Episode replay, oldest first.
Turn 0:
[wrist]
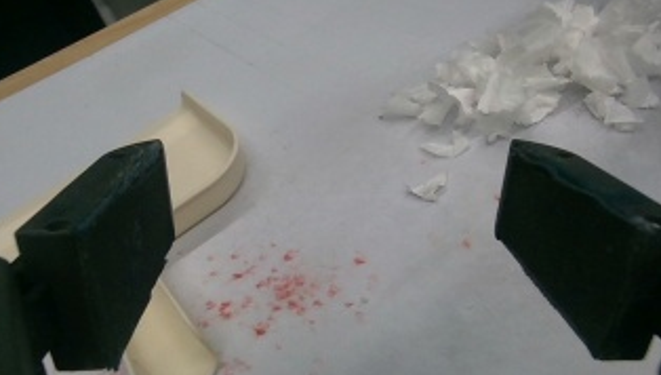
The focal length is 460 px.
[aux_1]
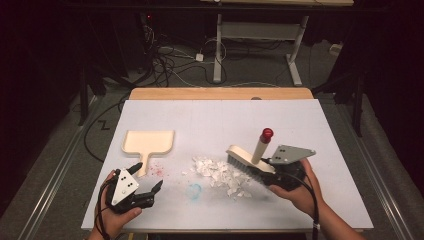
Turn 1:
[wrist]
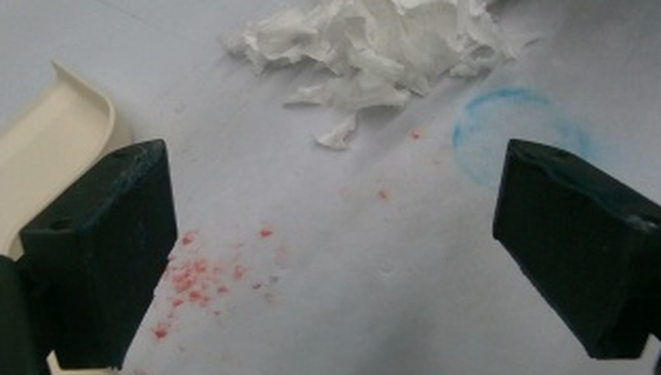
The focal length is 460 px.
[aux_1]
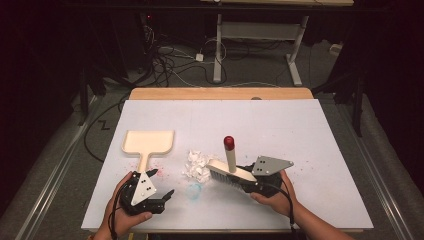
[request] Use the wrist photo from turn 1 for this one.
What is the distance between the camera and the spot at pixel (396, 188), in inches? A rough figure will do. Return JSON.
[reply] {"result_in": 7}
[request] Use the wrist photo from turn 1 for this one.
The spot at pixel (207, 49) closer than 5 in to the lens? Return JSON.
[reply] {"result": false}
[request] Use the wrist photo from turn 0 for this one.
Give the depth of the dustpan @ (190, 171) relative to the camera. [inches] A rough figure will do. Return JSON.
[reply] {"result_in": 10}
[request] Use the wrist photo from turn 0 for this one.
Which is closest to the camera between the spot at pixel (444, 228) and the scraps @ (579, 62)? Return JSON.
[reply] {"result": "spot at pixel (444, 228)"}
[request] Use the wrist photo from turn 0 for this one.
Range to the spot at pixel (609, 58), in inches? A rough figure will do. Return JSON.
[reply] {"result_in": 10}
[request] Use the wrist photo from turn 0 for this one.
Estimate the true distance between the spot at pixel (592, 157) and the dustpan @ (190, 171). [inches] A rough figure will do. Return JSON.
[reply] {"result_in": 8}
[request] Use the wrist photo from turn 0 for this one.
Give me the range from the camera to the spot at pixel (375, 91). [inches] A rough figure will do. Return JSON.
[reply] {"result_in": 11}
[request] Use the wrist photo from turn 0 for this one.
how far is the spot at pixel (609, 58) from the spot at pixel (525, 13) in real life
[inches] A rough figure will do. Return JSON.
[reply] {"result_in": 3}
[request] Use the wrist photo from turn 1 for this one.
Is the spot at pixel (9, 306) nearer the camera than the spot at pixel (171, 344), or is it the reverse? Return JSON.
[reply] {"result": "spot at pixel (9, 306)"}
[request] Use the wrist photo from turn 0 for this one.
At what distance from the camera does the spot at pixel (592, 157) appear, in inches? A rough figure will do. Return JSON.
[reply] {"result_in": 8}
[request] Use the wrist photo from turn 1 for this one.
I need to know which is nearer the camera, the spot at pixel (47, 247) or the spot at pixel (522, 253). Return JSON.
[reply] {"result": "spot at pixel (47, 247)"}
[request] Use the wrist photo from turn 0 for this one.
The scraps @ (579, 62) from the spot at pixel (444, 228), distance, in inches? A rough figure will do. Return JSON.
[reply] {"result_in": 6}
